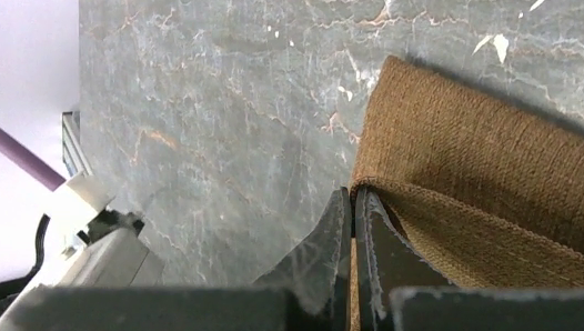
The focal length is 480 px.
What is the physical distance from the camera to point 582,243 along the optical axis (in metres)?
0.11

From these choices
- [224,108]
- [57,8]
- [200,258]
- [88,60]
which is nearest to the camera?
[224,108]

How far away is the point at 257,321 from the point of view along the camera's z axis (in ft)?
0.11

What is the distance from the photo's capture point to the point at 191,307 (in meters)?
0.04

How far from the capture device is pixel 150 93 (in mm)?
401

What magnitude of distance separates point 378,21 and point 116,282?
5.32 inches

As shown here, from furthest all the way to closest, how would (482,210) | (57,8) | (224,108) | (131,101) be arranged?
(57,8) > (131,101) > (224,108) > (482,210)

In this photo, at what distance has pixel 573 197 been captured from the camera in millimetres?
115

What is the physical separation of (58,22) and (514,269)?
2.134 feet

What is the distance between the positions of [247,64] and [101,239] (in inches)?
4.61

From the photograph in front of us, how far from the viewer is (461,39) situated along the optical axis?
14.6 centimetres

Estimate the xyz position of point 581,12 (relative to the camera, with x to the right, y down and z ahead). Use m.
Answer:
(0.075, -0.040, 0.113)

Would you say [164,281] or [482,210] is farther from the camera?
[164,281]

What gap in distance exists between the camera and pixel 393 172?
0.16 m

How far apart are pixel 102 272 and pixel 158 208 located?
0.24 meters

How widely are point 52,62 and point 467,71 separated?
0.64 meters

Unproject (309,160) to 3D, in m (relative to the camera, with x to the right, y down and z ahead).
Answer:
(0.009, -0.003, 0.227)

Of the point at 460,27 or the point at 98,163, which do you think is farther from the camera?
the point at 98,163

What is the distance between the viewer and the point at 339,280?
81 millimetres

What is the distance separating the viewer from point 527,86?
0.13 meters

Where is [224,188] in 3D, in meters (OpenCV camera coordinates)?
(-0.040, 0.014, 0.307)

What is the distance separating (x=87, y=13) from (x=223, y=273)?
13.82 inches

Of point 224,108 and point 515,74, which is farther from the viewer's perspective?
point 224,108
